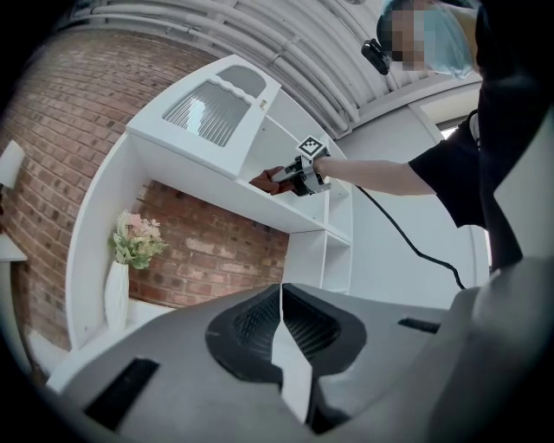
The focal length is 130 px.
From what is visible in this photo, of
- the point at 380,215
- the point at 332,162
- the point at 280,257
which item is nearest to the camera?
the point at 332,162

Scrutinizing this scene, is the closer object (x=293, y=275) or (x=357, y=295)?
(x=293, y=275)

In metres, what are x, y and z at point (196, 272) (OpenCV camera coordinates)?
(-0.343, 0.225, 0.477)

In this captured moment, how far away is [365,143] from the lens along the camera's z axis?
3.898ft

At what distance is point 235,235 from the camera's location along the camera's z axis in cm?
61.3

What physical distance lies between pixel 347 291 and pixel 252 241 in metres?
0.580

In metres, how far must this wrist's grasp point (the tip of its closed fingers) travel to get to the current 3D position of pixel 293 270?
0.533

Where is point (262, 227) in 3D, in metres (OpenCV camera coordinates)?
(-0.086, 0.040, 0.713)

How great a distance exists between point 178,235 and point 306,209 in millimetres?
595

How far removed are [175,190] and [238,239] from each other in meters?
0.361

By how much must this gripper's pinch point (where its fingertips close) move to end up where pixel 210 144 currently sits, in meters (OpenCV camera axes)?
(-0.171, -0.234, 0.159)

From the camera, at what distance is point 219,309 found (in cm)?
6.5

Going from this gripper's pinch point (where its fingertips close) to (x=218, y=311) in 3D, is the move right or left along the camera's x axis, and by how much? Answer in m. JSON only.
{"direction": "left", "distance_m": 0.043}

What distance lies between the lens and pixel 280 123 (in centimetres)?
71.8

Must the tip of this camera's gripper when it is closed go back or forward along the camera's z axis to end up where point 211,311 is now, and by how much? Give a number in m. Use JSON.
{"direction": "back", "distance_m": 0.048}

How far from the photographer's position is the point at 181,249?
1.494 ft

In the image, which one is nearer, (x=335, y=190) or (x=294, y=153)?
(x=294, y=153)

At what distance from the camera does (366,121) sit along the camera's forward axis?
1165 millimetres

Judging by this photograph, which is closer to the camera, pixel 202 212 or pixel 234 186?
pixel 234 186

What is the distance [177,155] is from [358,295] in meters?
1.260

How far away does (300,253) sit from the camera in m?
0.605

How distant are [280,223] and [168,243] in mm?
478

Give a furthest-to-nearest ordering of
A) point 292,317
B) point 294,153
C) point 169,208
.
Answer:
1. point 294,153
2. point 169,208
3. point 292,317

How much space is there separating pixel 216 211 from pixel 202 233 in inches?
4.67

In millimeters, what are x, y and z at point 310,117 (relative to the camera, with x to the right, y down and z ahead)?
(191, -618, 655)

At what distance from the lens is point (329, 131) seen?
1299mm

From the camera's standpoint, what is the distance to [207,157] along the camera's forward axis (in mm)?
262
